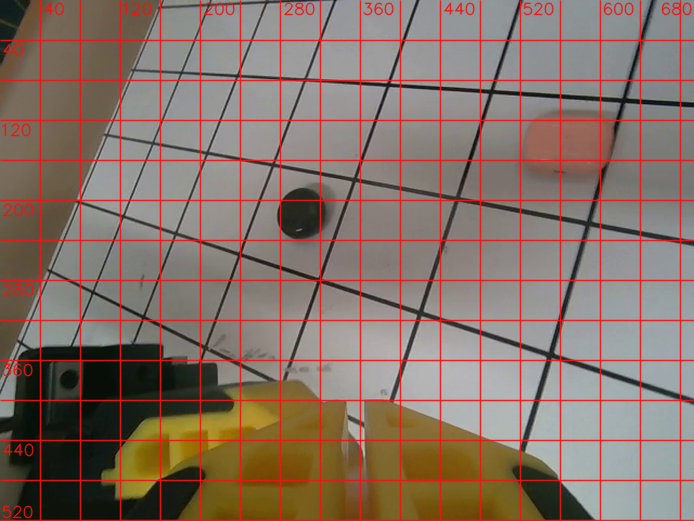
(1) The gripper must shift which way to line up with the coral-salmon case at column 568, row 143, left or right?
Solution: right
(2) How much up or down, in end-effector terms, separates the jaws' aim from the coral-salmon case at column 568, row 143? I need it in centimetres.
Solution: up 1.3cm
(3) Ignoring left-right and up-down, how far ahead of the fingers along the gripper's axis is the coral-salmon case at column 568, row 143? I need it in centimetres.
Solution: 25.2cm
